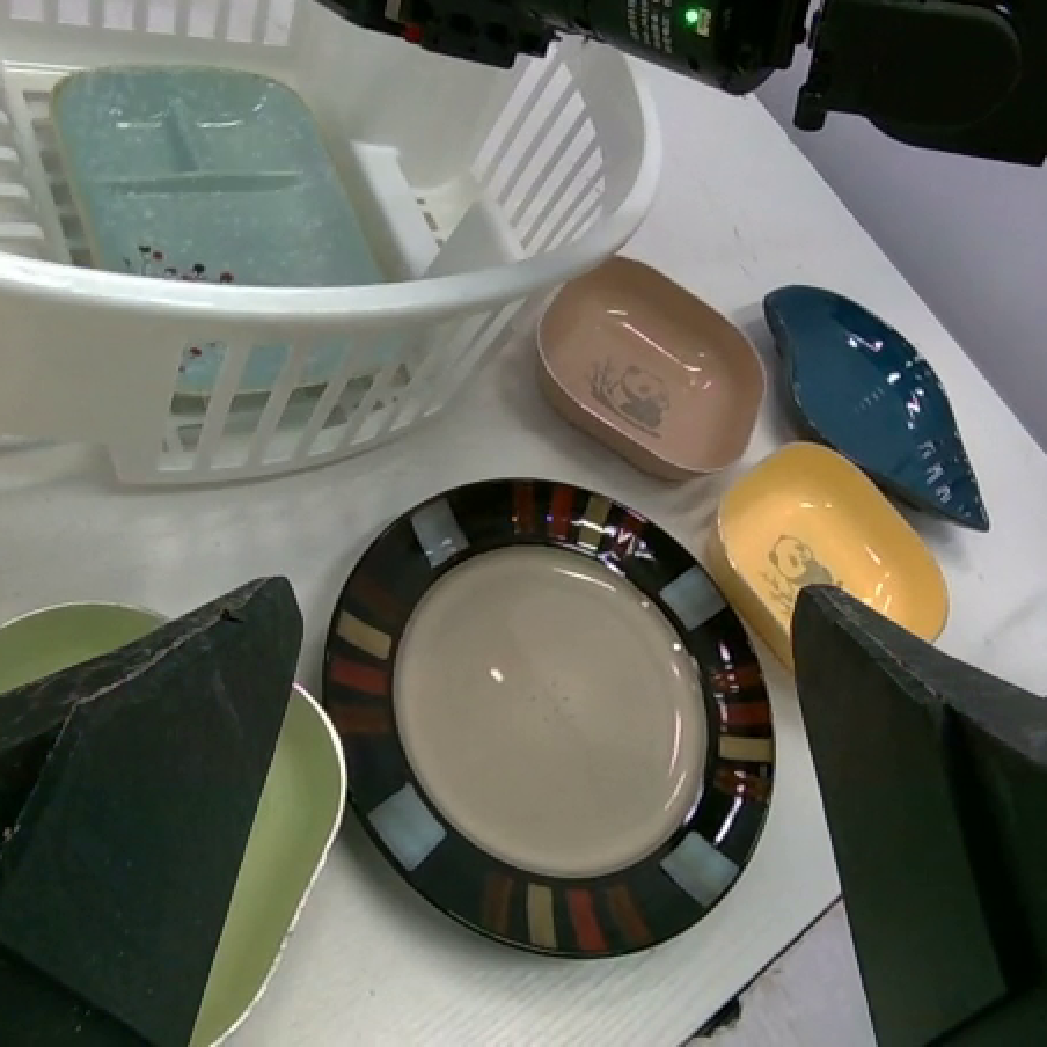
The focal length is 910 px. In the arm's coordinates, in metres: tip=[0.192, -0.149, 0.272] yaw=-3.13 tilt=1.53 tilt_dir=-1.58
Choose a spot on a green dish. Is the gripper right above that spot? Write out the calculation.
Green dish: pixel (299, 809)
Where the gripper would land: (266, 902)
Offset right in the picture ≈ 0.006 m
Offset up in the picture ≈ 0.036 m
Picture right, in the arm's axes = (cos(yaw), sin(yaw)) = (cos(-3.13), sin(-3.13)) = (-1.000, -0.012)
Picture up, in the arm's axes = (-sin(yaw), cos(yaw)) = (0.012, -1.000)
Move = offset right · picture right + offset up · picture up = 0.006 · (-1.000, -0.012) + 0.036 · (0.012, -1.000) = (-0.006, -0.036) m
Goal = tip + move = (0.192, -0.149) + (-0.006, -0.036) = (0.186, -0.185) m
Length of the move = √((-0.006)² + (-0.036)²) = 0.036 m
Lined up (within 0.02 m)? 0.036 ≥ 0.02, so no
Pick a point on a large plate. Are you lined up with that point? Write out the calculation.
Large plate: pixel (608, 906)
Where the gripper would land: (266, 902)
Offset right in the picture ≈ 0.137 m
Offset up in the picture ≈ 0.013 m
Picture right, in the arm's axes = (cos(yaw), sin(yaw)) = (cos(-3.13), sin(-3.13)) = (-1.000, -0.012)
Picture up, in the arm's axes = (-sin(yaw), cos(yaw)) = (0.012, -1.000)
Move = offset right · picture right + offset up · picture up = 0.137 · (-1.000, -0.012) + 0.013 · (0.012, -1.000) = (-0.137, -0.015) m
Goal = tip + move = (0.192, -0.149) + (-0.137, -0.015) = (0.055, -0.164) m
Length of the move = √((-0.137)² + (-0.015)²) = 0.138 m
Lined up (within 0.02 m)? 0.138 ≥ 0.02, so no
